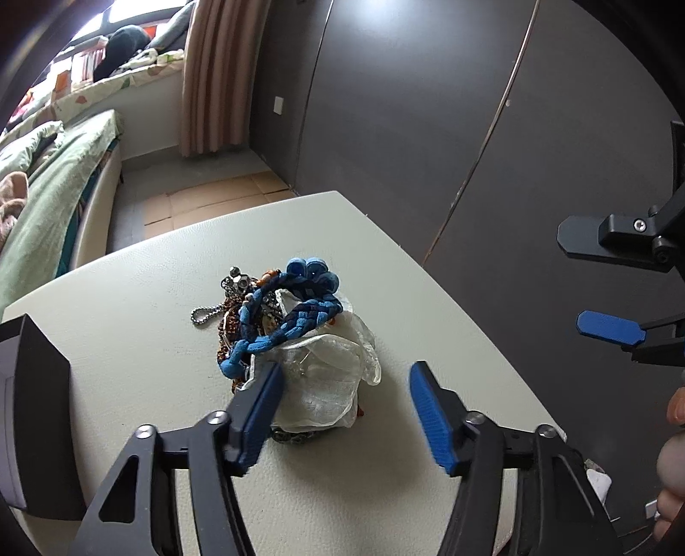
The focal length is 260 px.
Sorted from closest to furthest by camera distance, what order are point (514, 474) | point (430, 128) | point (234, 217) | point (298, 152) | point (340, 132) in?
point (514, 474) → point (234, 217) → point (430, 128) → point (340, 132) → point (298, 152)

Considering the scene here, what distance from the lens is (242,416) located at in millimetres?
73

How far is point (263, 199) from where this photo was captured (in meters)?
1.05

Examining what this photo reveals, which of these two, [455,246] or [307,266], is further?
[455,246]

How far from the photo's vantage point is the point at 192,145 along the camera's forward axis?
1106 mm

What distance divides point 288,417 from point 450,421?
0.07m

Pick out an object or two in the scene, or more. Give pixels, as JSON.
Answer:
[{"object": "crumpled clear plastic bag", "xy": [330, 377]}, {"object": "silver ball chain", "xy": [207, 314]}, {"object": "thick blue braided fabric bracelet", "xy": [296, 317]}]

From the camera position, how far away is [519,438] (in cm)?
6.4

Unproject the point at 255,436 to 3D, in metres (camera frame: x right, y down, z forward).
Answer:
(-0.028, 0.044, 0.072)

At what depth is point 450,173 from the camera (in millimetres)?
510

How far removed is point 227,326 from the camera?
12.6cm

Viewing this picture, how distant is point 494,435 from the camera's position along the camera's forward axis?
2.50 inches

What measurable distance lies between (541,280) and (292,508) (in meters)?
0.54

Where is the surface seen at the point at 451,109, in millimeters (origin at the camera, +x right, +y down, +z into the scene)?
(234, -413, 433)

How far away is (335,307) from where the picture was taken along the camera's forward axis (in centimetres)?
13.7

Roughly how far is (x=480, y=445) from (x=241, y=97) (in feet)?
5.42

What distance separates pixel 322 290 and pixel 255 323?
0.04 metres

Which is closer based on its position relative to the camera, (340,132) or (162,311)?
(162,311)
